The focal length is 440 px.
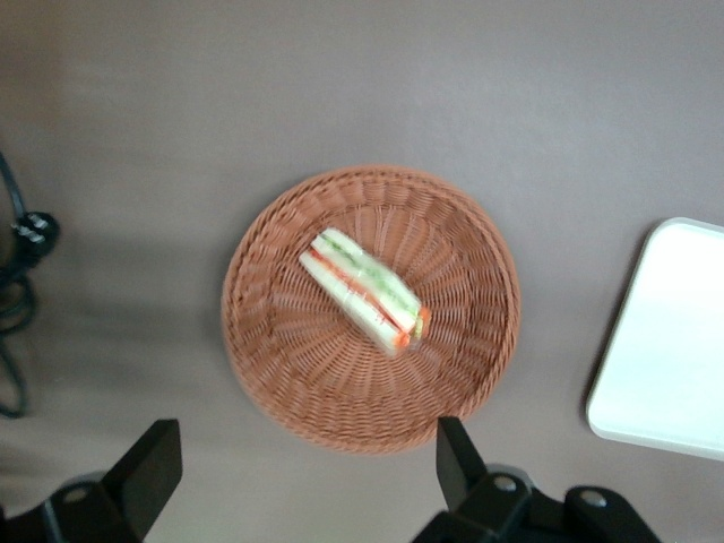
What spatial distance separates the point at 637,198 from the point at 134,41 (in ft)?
1.783

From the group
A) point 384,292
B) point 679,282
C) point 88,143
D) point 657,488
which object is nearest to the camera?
point 384,292

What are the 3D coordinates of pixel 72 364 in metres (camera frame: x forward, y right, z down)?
(0.477, -0.320, 0.096)

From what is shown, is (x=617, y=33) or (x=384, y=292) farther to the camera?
(x=617, y=33)

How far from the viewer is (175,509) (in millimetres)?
523

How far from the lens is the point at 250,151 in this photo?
444mm

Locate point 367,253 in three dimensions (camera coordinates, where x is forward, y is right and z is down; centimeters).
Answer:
(43.5, 0.2, -2.3)

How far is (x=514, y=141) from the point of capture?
1.510 ft

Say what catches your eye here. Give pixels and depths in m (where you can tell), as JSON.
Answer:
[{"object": "black cable", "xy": [17, 295]}, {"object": "sandwich", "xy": [364, 291], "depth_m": 0.401}, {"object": "basket", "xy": [327, 390], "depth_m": 0.487}]

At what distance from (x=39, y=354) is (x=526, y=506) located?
0.541m

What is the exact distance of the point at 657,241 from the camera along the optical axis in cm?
49.1

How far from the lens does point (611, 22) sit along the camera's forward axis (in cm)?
44.2

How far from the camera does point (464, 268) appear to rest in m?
0.475

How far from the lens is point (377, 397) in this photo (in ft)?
1.621

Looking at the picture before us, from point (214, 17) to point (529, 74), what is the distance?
31.7 cm

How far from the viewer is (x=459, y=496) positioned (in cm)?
11.8

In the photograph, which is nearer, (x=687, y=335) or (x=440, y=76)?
(x=440, y=76)

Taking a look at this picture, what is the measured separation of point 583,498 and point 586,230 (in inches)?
17.59
